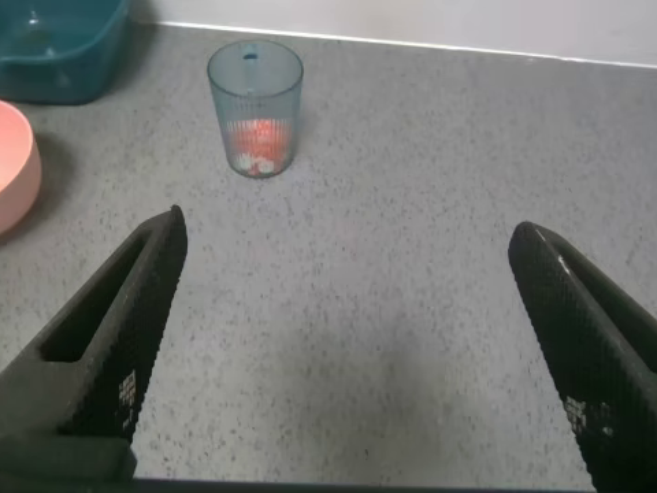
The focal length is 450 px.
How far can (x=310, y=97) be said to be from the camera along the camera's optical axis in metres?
0.536

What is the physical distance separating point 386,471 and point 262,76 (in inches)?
14.29

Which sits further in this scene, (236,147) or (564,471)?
(236,147)

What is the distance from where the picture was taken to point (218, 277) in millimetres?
391

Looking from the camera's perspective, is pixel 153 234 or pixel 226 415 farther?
pixel 226 415

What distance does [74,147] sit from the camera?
460mm

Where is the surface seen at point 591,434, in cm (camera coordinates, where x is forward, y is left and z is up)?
(8.7, -5.1, -3.7)

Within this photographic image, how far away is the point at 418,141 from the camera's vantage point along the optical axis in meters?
0.511

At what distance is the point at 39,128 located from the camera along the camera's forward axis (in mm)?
471

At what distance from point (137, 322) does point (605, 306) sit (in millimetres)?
96

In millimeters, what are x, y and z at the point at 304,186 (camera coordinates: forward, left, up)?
(458, 25, 61)

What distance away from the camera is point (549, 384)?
0.365 meters

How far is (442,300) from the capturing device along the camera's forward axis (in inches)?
15.73

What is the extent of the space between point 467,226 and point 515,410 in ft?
0.581

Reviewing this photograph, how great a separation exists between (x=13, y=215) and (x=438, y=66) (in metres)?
0.518

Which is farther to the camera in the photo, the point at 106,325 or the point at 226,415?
the point at 226,415

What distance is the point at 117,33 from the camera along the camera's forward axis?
1.554 feet

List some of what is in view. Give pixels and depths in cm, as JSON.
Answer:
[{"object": "cup", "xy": [255, 106], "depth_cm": 37.5}]
